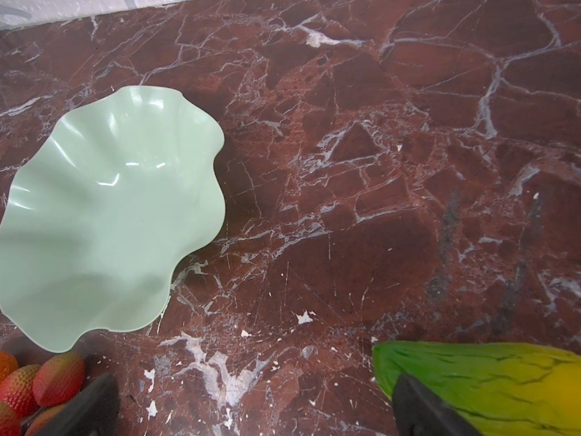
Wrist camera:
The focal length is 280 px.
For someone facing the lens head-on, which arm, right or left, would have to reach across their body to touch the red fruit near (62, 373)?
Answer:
left
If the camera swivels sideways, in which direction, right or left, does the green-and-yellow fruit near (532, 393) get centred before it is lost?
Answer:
right
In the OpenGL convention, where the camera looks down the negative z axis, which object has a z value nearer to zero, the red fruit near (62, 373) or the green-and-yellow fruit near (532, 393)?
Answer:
the green-and-yellow fruit
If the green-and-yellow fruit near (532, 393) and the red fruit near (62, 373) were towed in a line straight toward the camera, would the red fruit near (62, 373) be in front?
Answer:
no
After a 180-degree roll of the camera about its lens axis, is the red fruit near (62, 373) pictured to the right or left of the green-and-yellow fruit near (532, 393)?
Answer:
right
